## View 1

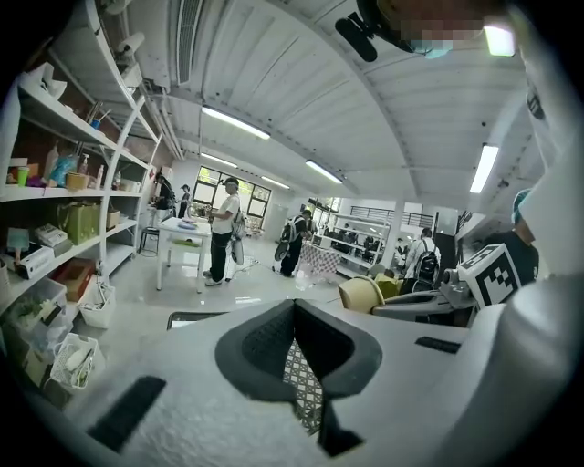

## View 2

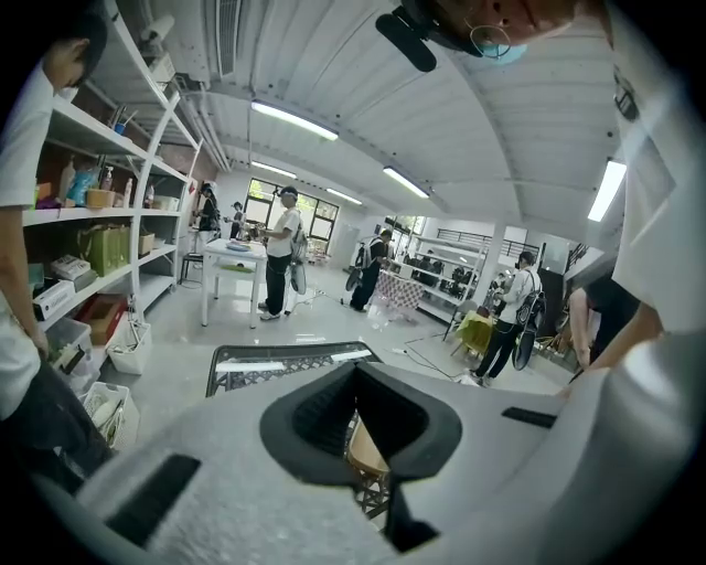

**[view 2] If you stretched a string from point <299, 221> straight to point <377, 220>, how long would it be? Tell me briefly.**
roughly 3.83 m

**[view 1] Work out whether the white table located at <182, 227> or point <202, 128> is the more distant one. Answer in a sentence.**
The farther one is point <202, 128>.

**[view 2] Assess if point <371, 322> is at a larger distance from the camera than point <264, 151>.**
No.

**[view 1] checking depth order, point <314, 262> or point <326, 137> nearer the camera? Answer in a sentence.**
Point <326, 137> is closer.

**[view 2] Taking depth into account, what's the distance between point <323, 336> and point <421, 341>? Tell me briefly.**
About 1.51 m apart.

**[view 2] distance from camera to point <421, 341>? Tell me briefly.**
Roughly 2.35 m.

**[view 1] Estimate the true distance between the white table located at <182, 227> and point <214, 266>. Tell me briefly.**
Close to 0.69 m.

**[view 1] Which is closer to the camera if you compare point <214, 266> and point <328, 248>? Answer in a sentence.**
That would be point <214, 266>.

